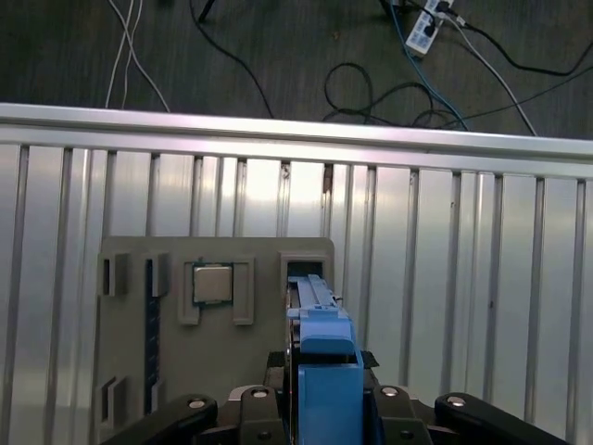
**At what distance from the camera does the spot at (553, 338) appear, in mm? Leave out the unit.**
341

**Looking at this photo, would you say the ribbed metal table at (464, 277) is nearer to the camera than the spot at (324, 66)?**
yep

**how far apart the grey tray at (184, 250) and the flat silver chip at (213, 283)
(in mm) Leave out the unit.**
39

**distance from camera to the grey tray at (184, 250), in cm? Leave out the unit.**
32.5

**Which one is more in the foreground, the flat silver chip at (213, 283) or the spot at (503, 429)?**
spot at (503, 429)

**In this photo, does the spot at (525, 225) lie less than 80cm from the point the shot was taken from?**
yep

